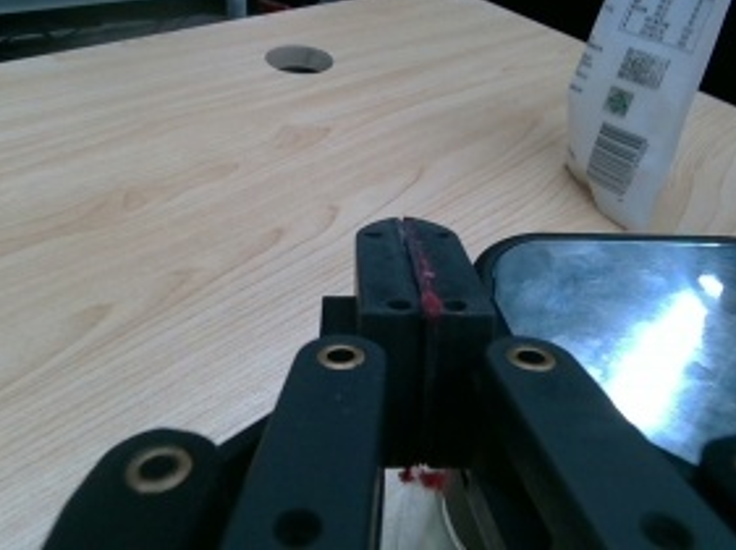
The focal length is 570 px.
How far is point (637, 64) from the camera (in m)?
0.27
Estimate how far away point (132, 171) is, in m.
0.29
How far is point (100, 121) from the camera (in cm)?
32.4
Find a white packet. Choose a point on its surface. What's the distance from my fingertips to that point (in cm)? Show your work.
Where the fingertips would meet: at (394, 274), depth: about 11.4 cm
White packet: at (658, 19), depth: about 26.2 cm
Forward = object depth - fingertip depth = 26.2 - 11.4 = 14.8 cm
Right of the fingertips: about 13.5 cm
Down from the fingertips: about -10.8 cm
Distance = sqrt(forward^2 + right^2 + down^2) = sqrt(14.8^2 + 13.5^2 + (-10.8)^2) = 22.8 cm
